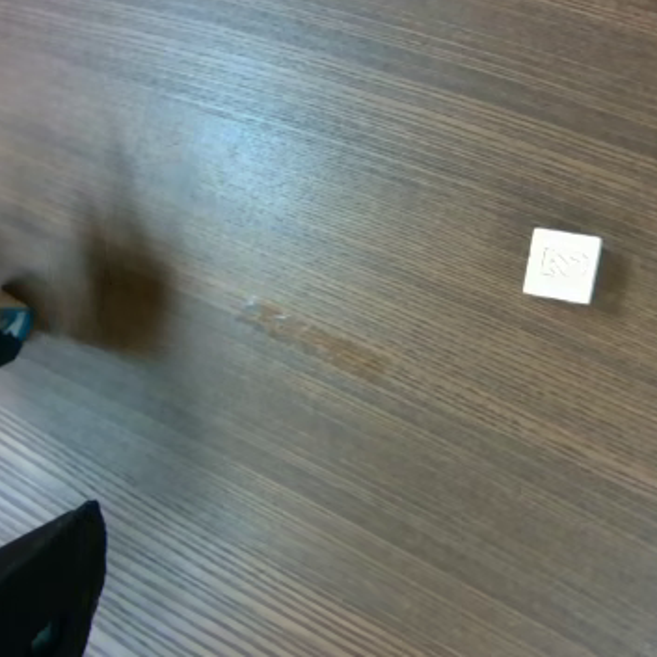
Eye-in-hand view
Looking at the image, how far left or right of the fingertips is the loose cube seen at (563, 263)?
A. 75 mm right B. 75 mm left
A
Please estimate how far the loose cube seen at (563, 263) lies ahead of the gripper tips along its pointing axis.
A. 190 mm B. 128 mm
A
